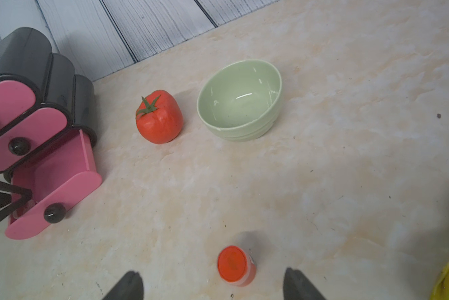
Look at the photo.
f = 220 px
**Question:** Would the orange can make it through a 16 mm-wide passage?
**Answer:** no

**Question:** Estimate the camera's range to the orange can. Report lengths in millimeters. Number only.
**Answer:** 212

